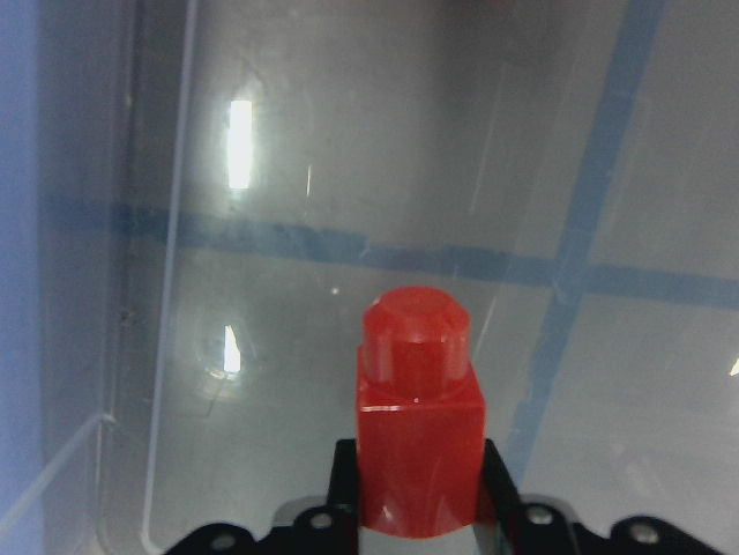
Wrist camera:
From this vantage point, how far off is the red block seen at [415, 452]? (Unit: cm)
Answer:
12.7 cm
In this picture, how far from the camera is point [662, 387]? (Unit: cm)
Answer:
18.1 cm
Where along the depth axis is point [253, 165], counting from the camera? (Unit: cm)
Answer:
14.4 cm
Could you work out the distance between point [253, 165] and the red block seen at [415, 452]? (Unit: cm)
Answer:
8.5 cm
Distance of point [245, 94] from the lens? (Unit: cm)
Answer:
13.7 cm
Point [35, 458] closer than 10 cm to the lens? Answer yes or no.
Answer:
no
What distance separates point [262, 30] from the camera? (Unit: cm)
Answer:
13.1 cm
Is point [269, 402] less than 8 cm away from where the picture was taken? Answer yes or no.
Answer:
no
